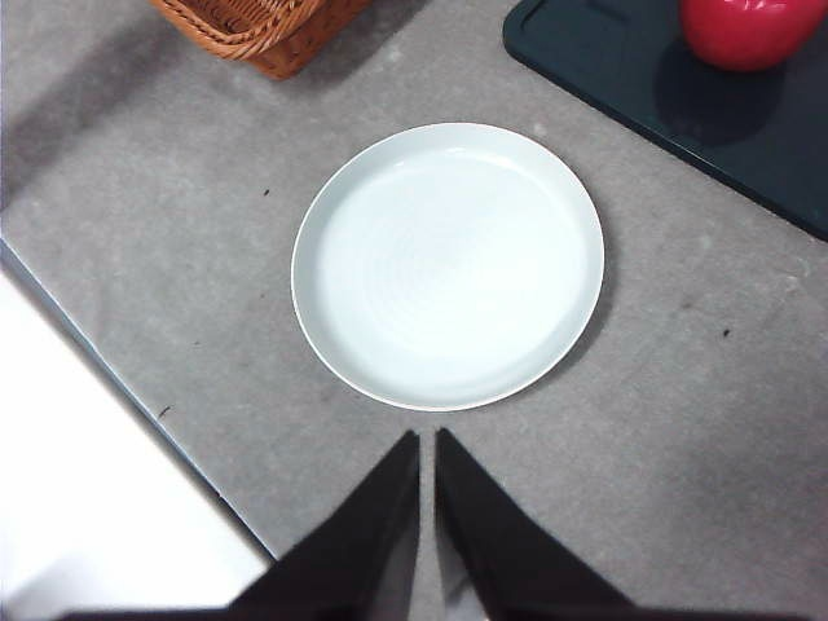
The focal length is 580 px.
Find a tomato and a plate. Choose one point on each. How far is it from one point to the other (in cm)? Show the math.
Tomato: pixel (753, 30), depth ≈ 31.9 cm
Plate: pixel (448, 264), depth ≈ 35.8 cm
Gap in the image plane ≈ 20.7 cm
Depth gap = 35.8 - 31.9 = 3.9 cm
Total distance = √(gap in the image plane² + depth gap²) = √(20.7² + 3.9²) = 21.1 cm
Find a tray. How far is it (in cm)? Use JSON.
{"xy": [620, 76], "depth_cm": 38.0}
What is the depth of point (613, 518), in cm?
29.8
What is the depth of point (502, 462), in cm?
31.6
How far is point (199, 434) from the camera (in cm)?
35.3
